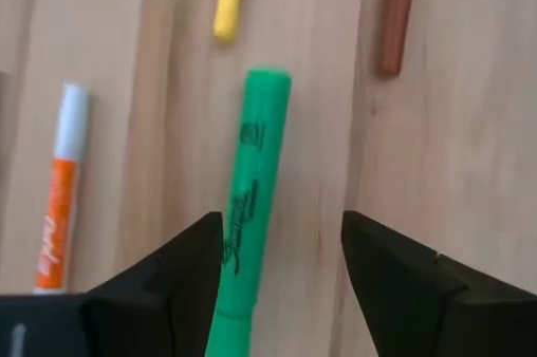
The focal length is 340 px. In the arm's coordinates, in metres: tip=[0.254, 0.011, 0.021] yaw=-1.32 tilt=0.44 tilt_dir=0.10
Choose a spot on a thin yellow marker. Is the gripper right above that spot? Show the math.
Thin yellow marker: at (226, 19)
Spot straight below the gripper: (273, 222)
Offset right in the picture ≈ -0.019 m
Offset up in the picture ≈ 0.081 m
Picture right, in the arm's axes = (cos(yaw), sin(yaw)) = (cos(-1.32), sin(-1.32)) = (0.248, -0.969)
Picture up, in the arm's axes = (-sin(yaw), cos(yaw)) = (0.969, 0.248)
Move = offset right × picture right + offset up × picture up = -0.019 × (0.248, -0.969) + 0.081 × (0.969, 0.248) = (0.074, 0.038) m
Goal = tip + move = (0.254, 0.011) + (0.074, 0.038) = (0.328, 0.049) m
Length of the move = √(0.074² + 0.038²) = 0.083 m
Lined up (within 0.02 m)? 0.083 ≥ 0.02, so no
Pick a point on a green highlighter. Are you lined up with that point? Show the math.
Green highlighter: at (269, 81)
Spot straight below the gripper: (273, 222)
Offset right in the picture ≈ -0.003 m
Offset up in the picture ≈ 0.052 m
Picture right, in the arm's axes = (cos(yaw), sin(yaw)) = (cos(-1.32), sin(-1.32)) = (0.248, -0.969)
Picture up, in the arm's axes = (-sin(yaw), cos(yaw)) = (0.969, 0.248)
Move = offset right × picture right + offset up × picture up = -0.003 × (0.248, -0.969) + 0.052 × (0.969, 0.248) = (0.050, 0.016) m
Goal = tip + move = (0.254, 0.011) + (0.050, 0.016) = (0.304, 0.027) m
Length of the move = √(0.050² + 0.016²) = 0.052 m
Lined up (within 0.02 m)? 0.052 ≥ 0.02, so no
